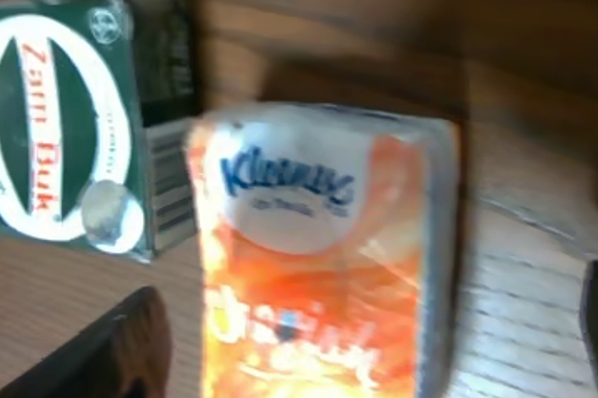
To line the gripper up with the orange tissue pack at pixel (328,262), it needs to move 0.005 metres left.
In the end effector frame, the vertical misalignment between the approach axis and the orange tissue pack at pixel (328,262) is 0.005 metres up.
